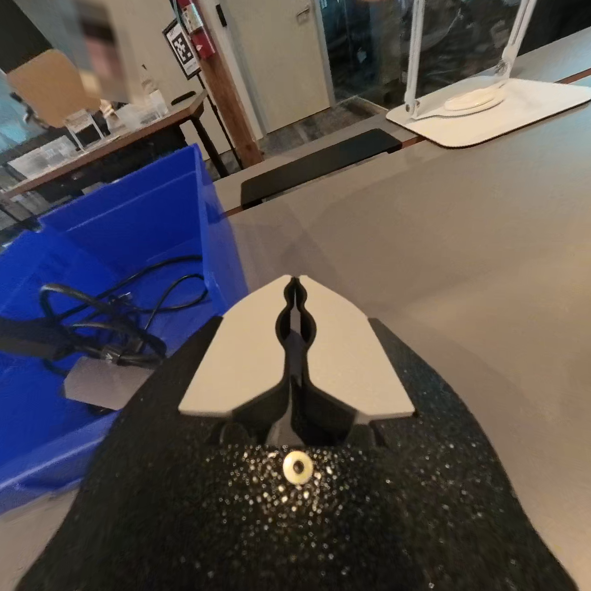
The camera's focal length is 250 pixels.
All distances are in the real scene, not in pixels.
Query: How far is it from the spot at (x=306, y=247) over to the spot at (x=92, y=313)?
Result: I'd say 24.4 cm.
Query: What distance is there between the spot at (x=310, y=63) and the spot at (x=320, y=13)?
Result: That's roughly 39.2 cm.
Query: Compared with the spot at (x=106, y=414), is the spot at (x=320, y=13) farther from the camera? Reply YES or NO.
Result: YES
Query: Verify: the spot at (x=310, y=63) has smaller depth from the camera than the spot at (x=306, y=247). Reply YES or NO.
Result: NO
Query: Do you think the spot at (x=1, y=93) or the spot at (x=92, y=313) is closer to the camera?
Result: That's the spot at (x=92, y=313).
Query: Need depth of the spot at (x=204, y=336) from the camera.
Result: That's 8.6 cm.
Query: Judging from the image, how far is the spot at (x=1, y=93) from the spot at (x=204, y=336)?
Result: About 472.9 cm.
